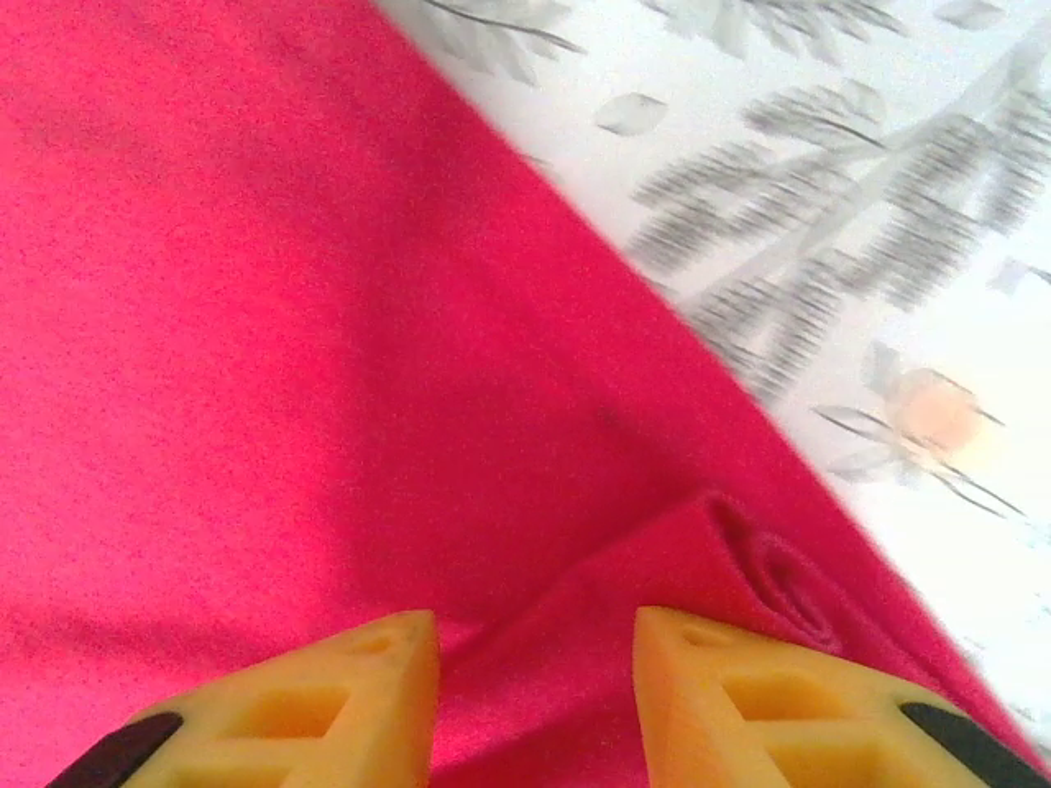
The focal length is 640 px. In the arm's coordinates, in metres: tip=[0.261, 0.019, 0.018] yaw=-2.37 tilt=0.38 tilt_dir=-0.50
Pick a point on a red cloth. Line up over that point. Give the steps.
Red cloth: at (296, 327)
Spot straight below the gripper: (541, 622)
Gap right in the picture ≈ -0.037 m
Gap up in the picture ≈ 0.046 m
Picture right, in the arm's axes = (cos(yaw), sin(yaw)) = (cos(-2.37), sin(-2.37)) = (-0.717, -0.697)
Picture up, in the arm's axes = (-sin(yaw), cos(yaw)) = (0.697, -0.717)
Move = gap right × picture right + gap up × picture up = -0.037 × (-0.717, -0.697) + 0.046 × (0.697, -0.717) = (0.059, -0.007) m
Goal = tip + move = (0.261, 0.019) + (0.059, -0.007) = (0.320, 0.012) m
Length of the move = √(0.059² + (-0.007)²) = 0.059 m
Lined up to begin with (within 0.02 m)? 0.059 ≥ 0.02, so no
